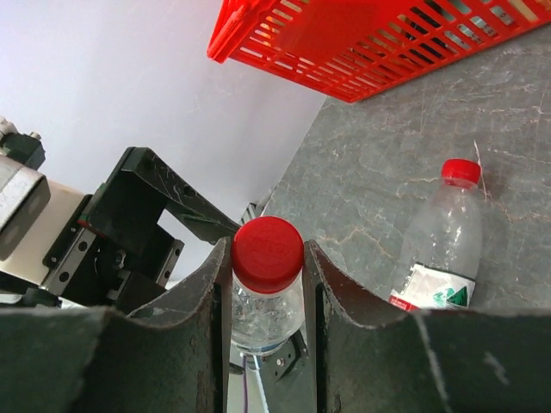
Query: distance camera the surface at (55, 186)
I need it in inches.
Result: 7.8 inches.
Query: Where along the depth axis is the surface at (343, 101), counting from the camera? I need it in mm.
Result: 579 millimetres.
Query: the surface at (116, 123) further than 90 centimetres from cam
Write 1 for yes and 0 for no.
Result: 0
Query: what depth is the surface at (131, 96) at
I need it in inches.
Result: 24.6 inches.
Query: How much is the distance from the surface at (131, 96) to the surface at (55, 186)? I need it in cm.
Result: 49.1 centimetres.
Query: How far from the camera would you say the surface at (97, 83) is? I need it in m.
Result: 0.601 metres.
